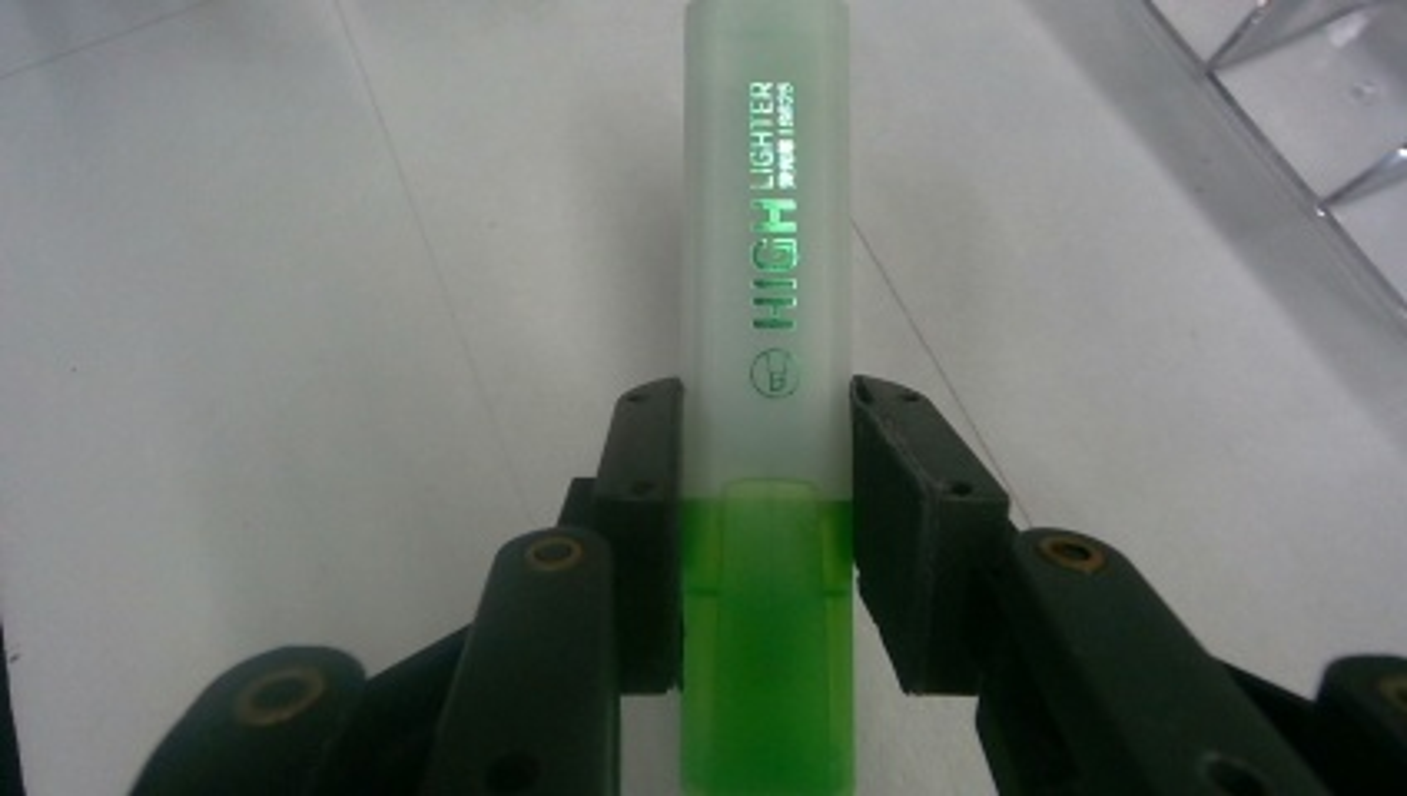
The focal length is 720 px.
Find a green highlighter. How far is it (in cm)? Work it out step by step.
Pixel: (768, 691)
Endpoints: (688, 397), (844, 397)
Apparent size = 844 - 688 = 156 px
Actual size ≈ 1.9 cm
Distance = focal length * actual size / apparent size = 720 * 1.9 / 156 = 8.8 cm
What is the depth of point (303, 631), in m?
0.145
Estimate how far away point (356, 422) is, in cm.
15.7
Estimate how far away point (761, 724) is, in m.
0.080
